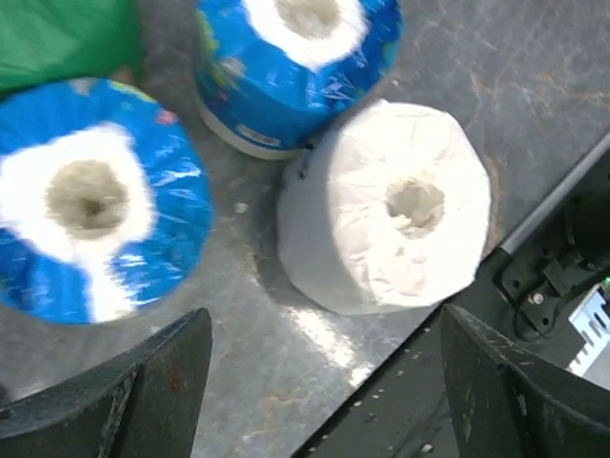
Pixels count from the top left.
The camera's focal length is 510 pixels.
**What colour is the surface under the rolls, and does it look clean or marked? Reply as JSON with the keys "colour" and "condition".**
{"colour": "grey", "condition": "marked"}

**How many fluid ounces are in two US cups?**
16 fluid ounces

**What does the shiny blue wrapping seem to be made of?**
Thin plastic film

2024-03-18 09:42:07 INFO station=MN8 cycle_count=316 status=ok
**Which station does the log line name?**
The log line names station MN8.

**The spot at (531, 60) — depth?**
17.3 in

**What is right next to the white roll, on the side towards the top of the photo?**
A roll in blue wrapping is right next to it.

